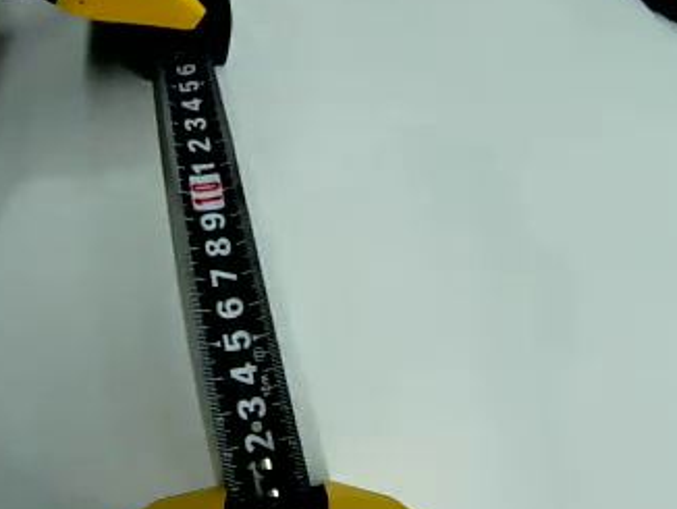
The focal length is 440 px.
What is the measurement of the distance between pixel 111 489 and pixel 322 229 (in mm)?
113

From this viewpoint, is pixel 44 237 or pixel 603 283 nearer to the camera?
pixel 44 237

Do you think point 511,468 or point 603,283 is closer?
point 511,468

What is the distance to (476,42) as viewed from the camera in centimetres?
19.9

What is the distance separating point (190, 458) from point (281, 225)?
0.083 metres

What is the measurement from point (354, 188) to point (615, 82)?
191 mm

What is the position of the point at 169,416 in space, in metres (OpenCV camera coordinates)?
(-0.052, 0.051, 0.124)

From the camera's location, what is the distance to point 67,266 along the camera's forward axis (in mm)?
134

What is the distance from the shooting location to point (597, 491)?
0.135 meters

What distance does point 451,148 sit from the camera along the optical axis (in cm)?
17.2

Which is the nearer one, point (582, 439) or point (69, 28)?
point (582, 439)

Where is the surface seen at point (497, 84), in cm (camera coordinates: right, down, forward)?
(7.8, -8.0, 19.0)

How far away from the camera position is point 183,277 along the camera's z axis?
13.9 cm

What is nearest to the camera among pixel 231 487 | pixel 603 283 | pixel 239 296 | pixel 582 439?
pixel 231 487

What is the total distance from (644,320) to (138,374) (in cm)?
20.7

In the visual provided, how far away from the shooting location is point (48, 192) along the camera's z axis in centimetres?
14.2

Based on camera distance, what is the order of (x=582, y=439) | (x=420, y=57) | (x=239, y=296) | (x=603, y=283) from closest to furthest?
(x=239, y=296) → (x=582, y=439) → (x=603, y=283) → (x=420, y=57)

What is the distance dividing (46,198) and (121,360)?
2.84 inches

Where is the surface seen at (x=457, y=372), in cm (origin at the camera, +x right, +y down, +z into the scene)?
(4.1, 3.9, 14.2)

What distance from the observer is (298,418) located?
0.130 m

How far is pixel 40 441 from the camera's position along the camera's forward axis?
0.369 feet

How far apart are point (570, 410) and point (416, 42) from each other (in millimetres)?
172

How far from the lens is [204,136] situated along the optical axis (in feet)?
0.456
